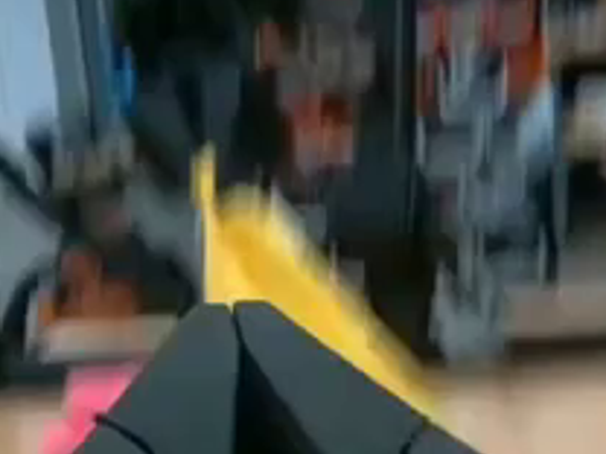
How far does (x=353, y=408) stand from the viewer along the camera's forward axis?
0.079 m

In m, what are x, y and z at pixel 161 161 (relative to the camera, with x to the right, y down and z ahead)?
(-0.068, -0.031, 0.447)

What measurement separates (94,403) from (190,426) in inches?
23.91

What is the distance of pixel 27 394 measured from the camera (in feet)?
2.551

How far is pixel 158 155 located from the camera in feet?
1.465

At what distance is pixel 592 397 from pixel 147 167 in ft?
1.281

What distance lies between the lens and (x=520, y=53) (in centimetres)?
171.1

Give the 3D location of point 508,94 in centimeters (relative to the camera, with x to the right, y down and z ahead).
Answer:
(34.8, -23.3, 172.7)

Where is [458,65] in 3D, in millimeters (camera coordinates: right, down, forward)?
(263, -284, 1712)

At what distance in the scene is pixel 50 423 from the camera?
70.9cm

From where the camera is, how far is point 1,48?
4.531m

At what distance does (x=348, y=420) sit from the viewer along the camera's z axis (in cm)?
7.6

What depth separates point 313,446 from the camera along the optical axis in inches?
2.88

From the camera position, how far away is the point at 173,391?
0.260 ft
